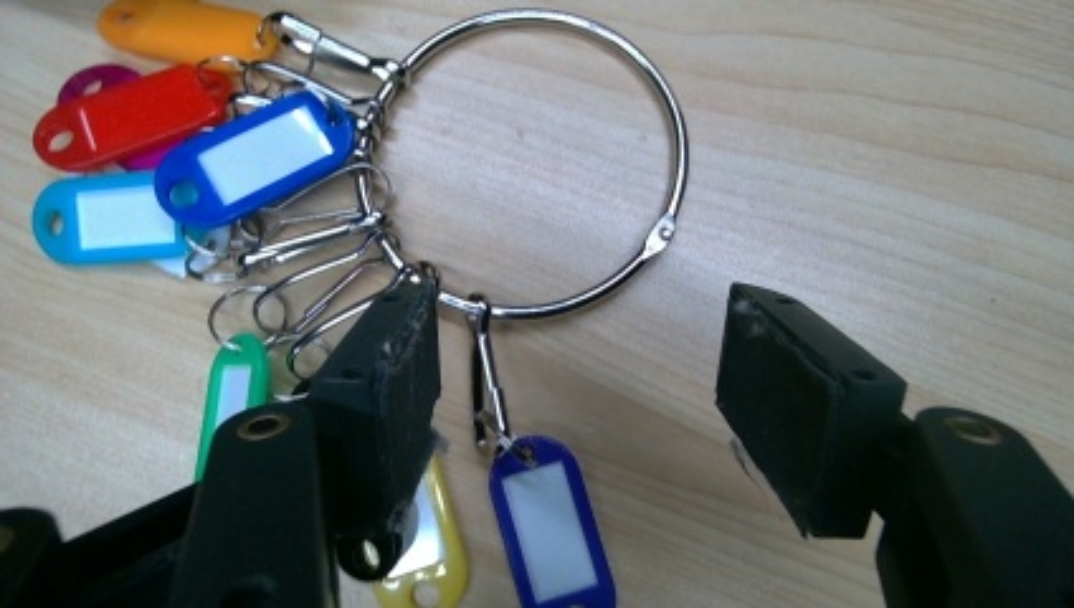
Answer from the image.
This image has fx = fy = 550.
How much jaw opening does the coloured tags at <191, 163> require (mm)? 23
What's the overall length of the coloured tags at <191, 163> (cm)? 4.9
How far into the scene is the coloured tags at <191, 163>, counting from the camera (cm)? 13.0
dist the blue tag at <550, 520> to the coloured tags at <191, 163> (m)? 0.119
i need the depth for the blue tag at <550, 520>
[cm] 12.6
